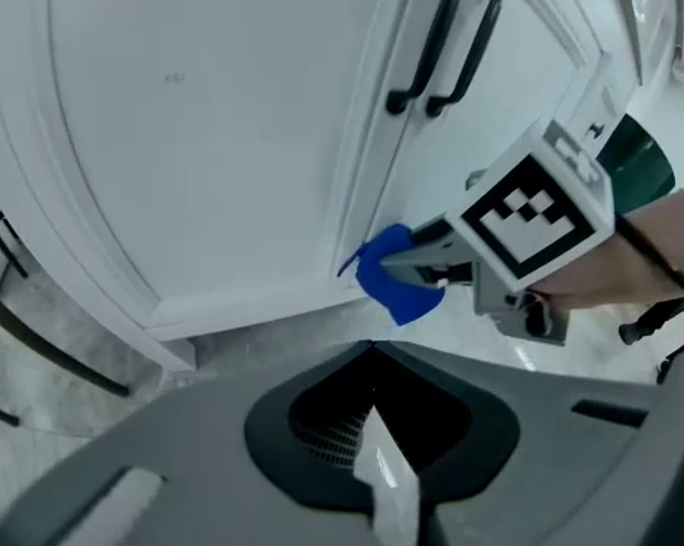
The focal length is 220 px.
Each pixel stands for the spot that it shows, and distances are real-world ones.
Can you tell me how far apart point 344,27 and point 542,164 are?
0.14 m

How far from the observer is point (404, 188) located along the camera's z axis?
0.696 feet

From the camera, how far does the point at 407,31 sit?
0.09m

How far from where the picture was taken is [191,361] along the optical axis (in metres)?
0.39

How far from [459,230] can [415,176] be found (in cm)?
11.7

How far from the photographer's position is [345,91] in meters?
0.12

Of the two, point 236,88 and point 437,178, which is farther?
point 437,178

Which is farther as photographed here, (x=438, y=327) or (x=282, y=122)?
(x=438, y=327)

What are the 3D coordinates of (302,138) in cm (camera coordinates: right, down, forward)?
(-3.0, -9.4, 14.0)

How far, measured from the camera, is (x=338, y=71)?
10.7 cm

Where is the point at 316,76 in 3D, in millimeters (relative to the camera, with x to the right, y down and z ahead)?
(-21, -121, 107)

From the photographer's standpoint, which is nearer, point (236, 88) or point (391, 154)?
point (236, 88)

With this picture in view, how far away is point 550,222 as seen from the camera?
0.08 m

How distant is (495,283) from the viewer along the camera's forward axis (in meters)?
0.12

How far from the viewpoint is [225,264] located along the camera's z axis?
0.713ft

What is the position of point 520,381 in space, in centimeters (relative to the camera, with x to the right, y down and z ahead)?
(6.1, 4.2, 6.2)

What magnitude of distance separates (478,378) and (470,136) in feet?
0.74

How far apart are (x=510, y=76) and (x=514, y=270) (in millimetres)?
203

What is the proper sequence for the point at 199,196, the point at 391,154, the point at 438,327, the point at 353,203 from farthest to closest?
the point at 438,327
the point at 353,203
the point at 391,154
the point at 199,196

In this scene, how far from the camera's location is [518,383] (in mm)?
61

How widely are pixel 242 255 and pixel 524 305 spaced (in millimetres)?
249

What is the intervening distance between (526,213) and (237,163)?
0.18 m

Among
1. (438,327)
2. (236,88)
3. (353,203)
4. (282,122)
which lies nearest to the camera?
(236,88)
